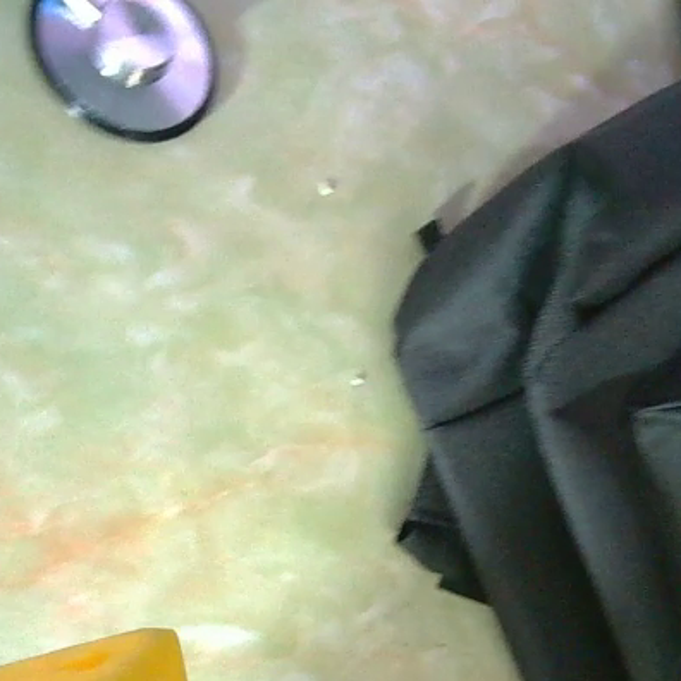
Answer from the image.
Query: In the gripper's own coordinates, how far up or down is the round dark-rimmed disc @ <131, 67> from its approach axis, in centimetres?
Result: 6.6 up
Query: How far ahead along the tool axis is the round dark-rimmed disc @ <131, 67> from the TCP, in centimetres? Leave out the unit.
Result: 12.5
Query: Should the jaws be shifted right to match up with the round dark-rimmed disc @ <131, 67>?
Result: No.
